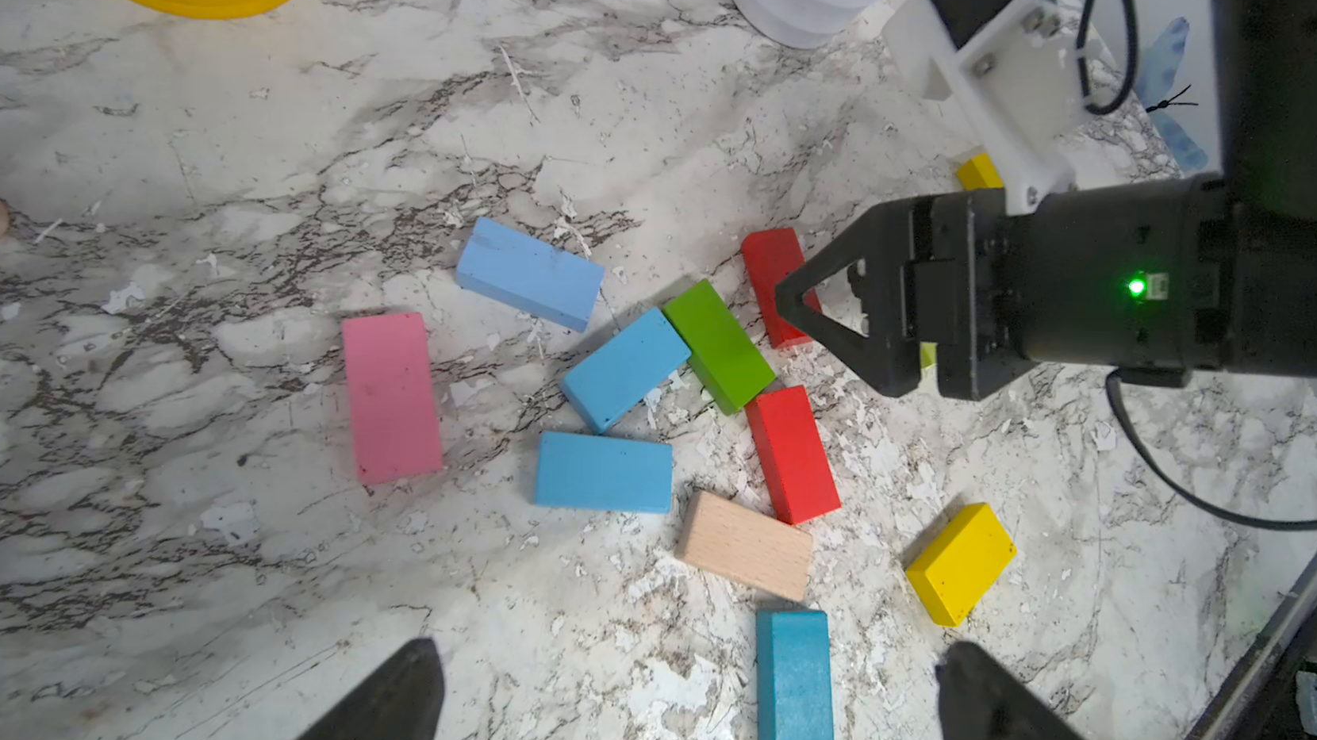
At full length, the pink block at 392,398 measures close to 61 millimetres.
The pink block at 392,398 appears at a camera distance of 206 millimetres.
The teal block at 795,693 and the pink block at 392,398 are 202 millimetres apart.
